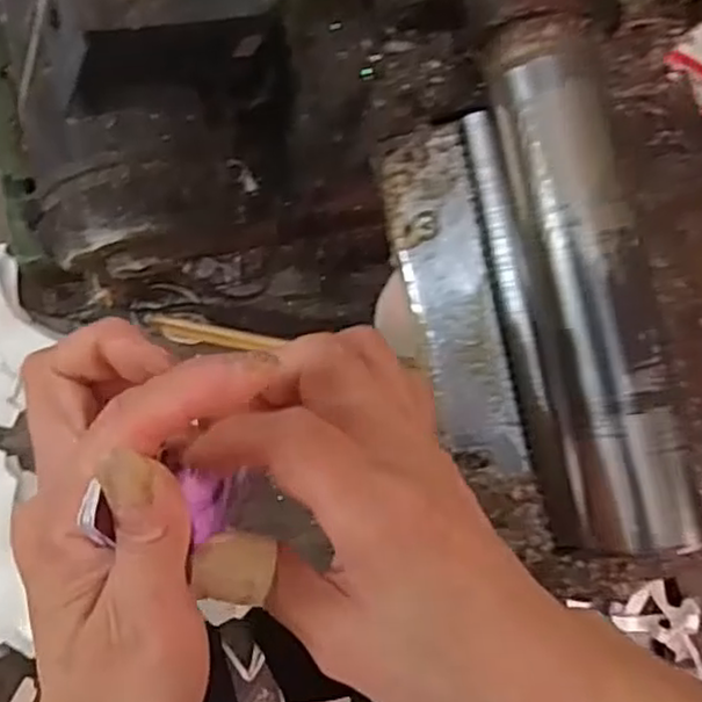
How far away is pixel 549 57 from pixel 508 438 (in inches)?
5.28

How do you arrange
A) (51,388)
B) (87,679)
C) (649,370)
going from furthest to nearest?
1. (649,370)
2. (51,388)
3. (87,679)

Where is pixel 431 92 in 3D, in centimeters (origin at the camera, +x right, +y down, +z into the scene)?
(2.6, -9.8, 32.4)

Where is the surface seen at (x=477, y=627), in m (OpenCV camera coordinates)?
(0.029, 0.071, 0.216)

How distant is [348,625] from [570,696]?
0.185 ft

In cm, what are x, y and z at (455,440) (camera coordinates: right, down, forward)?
(3.6, 3.5, 32.2)

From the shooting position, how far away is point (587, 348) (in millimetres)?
290

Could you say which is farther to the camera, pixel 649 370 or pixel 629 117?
pixel 629 117

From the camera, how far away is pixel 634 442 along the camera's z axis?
0.287 metres

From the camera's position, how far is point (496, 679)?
8.48 inches

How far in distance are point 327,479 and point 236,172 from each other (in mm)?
286

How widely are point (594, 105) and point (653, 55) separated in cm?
5.9

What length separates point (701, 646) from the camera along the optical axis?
51.13 inches

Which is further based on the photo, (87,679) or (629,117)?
(629,117)

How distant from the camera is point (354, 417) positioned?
0.235 metres

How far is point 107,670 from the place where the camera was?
0.626 feet

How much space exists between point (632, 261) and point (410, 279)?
78 mm

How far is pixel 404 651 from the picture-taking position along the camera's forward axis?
21.9 cm

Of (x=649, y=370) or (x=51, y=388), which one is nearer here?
(x=51, y=388)

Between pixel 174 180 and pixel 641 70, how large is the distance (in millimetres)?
191

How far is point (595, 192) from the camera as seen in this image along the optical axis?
0.289 metres

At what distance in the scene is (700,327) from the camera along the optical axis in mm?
336

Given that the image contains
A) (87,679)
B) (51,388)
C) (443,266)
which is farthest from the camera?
(443,266)
